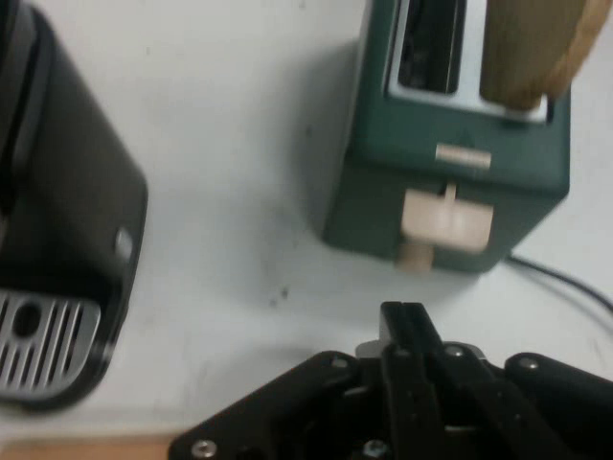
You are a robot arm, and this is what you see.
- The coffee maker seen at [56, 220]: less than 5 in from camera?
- no
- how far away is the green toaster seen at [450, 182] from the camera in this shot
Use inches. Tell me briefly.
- The green toaster seen at [450, 182] sits about 12.8 in away.
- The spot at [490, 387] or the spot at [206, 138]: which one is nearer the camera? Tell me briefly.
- It's the spot at [490, 387].
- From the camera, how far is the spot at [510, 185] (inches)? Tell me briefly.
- It's about 12.7 in away.
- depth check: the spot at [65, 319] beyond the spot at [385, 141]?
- yes
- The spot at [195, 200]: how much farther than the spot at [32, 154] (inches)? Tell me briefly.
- Just about 7.5 in.
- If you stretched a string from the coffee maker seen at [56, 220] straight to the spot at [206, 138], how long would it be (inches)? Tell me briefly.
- 7.3 in
